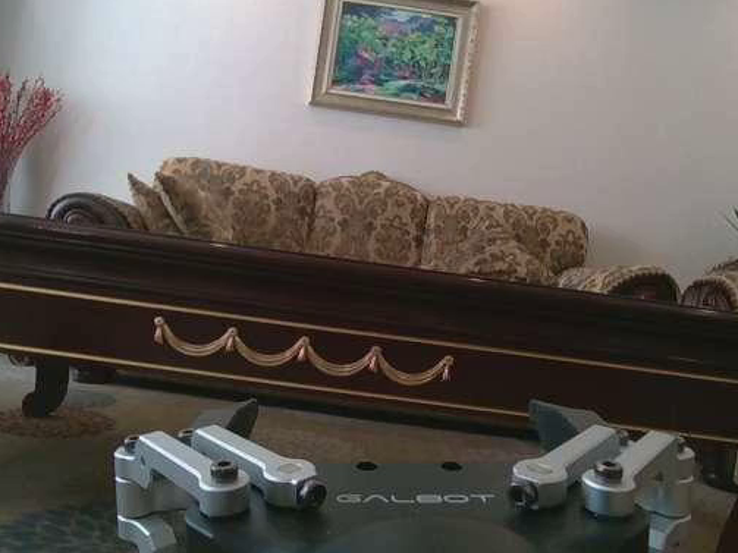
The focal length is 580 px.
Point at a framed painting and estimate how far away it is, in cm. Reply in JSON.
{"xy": [395, 47], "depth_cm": 294.2}
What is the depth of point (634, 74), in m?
2.957
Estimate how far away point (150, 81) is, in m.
2.935
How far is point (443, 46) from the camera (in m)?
2.940
